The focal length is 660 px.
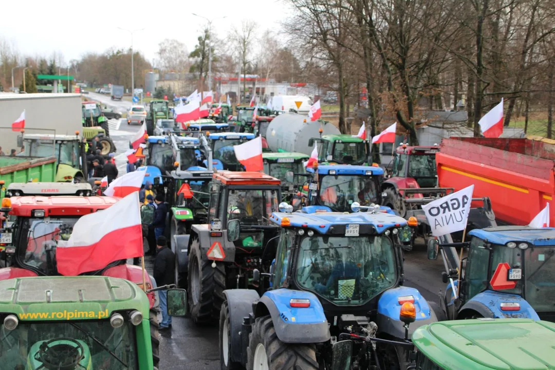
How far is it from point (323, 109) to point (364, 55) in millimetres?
41018

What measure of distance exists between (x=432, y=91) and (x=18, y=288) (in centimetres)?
2289

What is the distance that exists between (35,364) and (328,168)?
375 inches

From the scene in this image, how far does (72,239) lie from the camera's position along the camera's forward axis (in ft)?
20.2

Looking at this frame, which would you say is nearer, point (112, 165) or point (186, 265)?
point (186, 265)

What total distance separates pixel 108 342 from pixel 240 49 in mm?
71576

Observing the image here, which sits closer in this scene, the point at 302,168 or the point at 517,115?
the point at 302,168

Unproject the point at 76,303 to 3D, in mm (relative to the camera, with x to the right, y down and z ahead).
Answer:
(-1356, 800, 4492)

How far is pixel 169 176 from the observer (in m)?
15.9

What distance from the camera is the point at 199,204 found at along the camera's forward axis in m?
13.8

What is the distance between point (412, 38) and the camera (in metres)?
24.8

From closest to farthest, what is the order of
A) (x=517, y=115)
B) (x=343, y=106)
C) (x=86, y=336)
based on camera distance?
(x=86, y=336), (x=517, y=115), (x=343, y=106)

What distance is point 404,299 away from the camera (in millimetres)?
6328

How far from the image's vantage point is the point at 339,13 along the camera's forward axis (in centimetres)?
2734

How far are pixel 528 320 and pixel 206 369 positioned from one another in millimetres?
5323

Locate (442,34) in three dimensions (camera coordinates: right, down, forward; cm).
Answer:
(589, -535, 2369)

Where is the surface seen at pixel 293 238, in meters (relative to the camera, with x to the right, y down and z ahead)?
(0.15, 0.53, 6.57)

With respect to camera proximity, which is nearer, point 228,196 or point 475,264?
point 475,264

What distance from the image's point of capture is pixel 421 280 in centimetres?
1363

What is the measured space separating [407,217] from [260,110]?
2853cm

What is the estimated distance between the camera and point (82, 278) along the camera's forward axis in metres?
5.20

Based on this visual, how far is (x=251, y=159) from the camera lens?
45.1ft

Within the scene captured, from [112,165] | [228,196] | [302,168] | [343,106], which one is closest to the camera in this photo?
[228,196]
